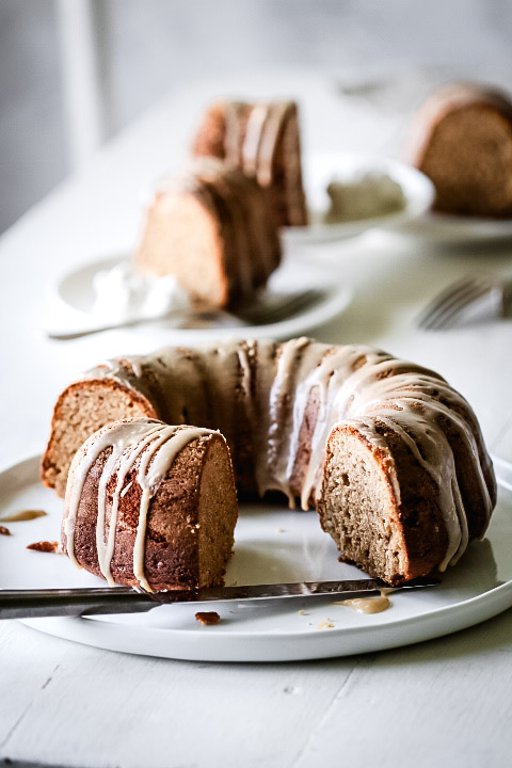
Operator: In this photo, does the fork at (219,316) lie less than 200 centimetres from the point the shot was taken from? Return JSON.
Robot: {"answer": true}
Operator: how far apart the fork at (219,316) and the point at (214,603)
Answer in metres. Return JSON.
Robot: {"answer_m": 0.394}
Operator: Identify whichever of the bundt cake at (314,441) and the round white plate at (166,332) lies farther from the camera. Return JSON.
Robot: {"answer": "round white plate"}
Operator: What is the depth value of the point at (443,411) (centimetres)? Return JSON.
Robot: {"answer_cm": 76.3}
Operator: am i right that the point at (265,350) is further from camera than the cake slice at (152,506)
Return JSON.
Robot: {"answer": true}
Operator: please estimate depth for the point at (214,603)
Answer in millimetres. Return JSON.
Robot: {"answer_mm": 716}
